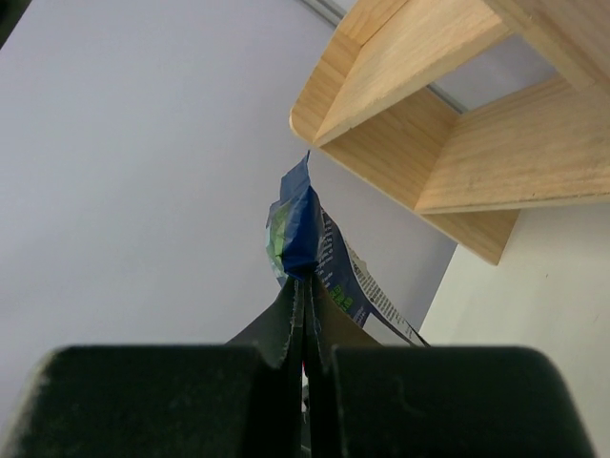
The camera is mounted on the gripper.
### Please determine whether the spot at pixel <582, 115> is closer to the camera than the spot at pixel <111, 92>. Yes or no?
Yes.

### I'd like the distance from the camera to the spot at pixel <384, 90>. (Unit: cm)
39 centimeters.

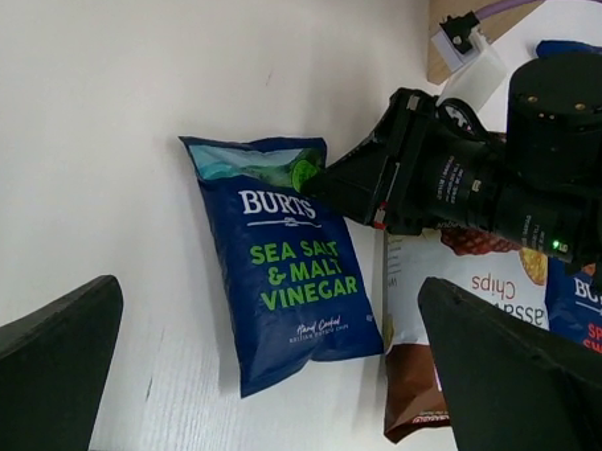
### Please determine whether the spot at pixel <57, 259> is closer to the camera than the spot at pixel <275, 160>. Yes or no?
Yes.

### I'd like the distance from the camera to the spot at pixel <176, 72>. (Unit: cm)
43 centimeters.

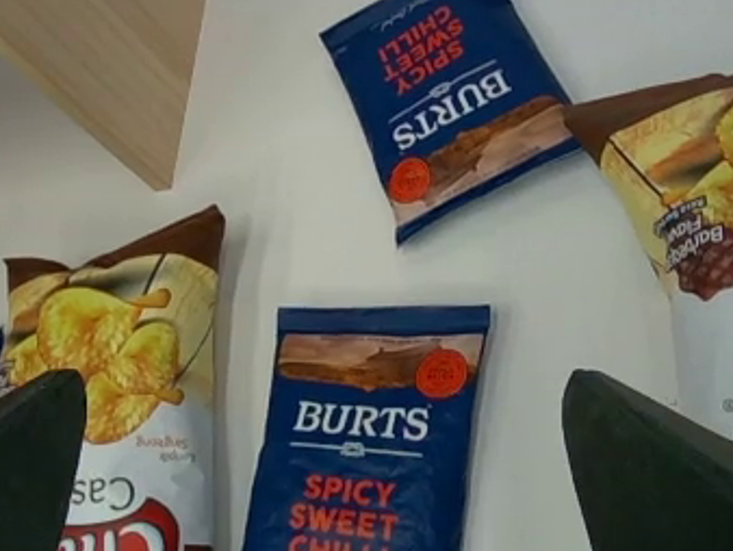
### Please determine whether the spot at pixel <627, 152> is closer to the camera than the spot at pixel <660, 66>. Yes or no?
Yes.

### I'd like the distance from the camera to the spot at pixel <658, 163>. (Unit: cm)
43 centimeters.

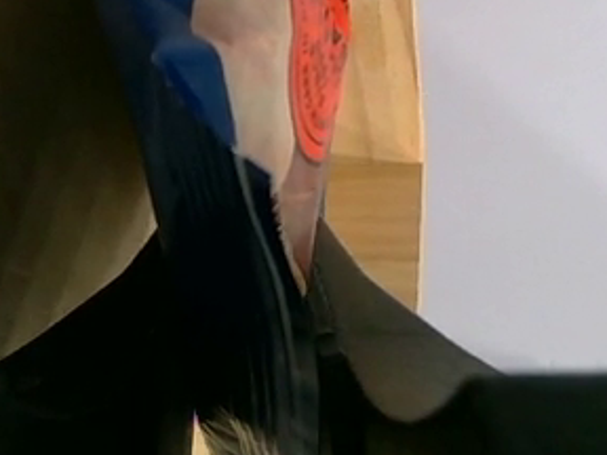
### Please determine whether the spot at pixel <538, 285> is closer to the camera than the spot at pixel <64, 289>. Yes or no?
No.

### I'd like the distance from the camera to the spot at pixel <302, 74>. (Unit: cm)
10 centimeters.

